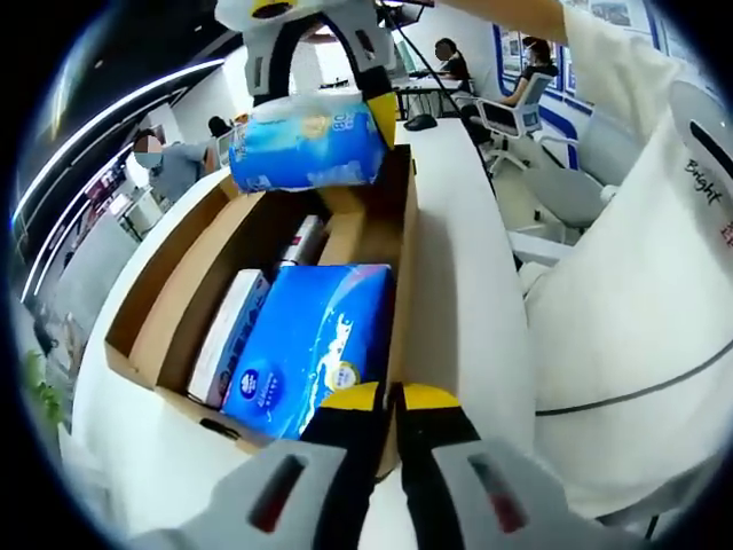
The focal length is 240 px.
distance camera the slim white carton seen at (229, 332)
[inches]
It's about 5.8 in away.

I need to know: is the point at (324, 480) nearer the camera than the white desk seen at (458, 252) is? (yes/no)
Yes

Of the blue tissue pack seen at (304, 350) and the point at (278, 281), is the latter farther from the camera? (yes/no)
Yes

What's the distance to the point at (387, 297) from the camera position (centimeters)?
Roughly 16.7 cm.

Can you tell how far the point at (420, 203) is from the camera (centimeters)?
I'd estimate 31.9 cm.

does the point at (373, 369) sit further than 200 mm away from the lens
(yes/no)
No

